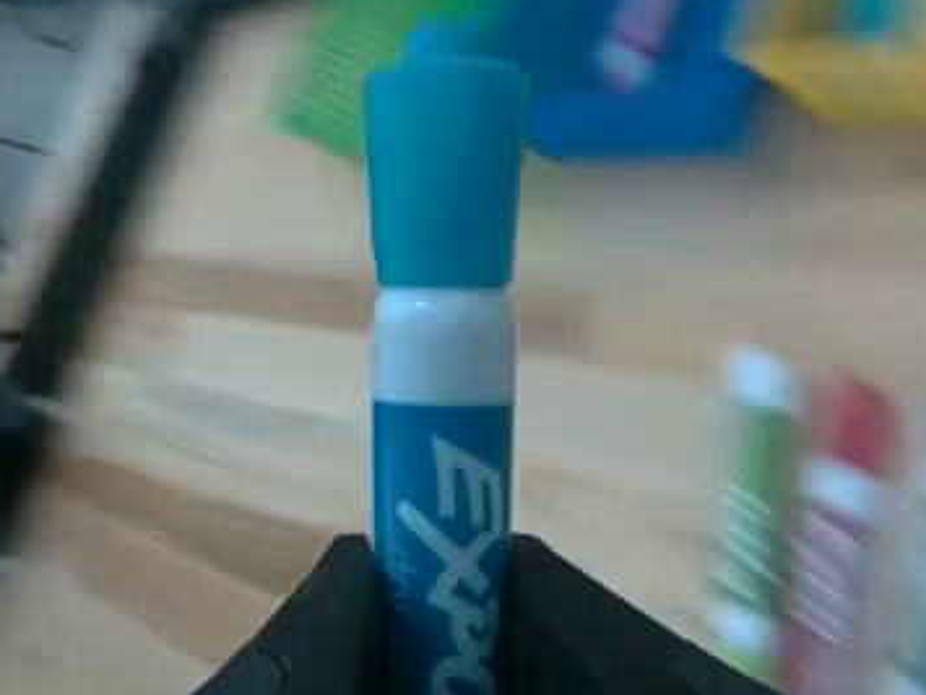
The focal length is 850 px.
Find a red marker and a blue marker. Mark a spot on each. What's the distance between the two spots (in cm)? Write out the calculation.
Red marker: at (854, 441), depth ≈ 25.2 cm
Blue marker: at (448, 100), depth ≈ 8.7 cm
Gap across the image ≈ 14.5 cm
Depth gap = 25.2 − 8.7 = 16.5 cm
Straight-line distance = √(gap across the image² + depth gap²) = √(14.5² + 16.5²) = 22.0 cm
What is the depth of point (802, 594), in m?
0.25
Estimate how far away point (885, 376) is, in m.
0.26
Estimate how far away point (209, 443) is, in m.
0.46
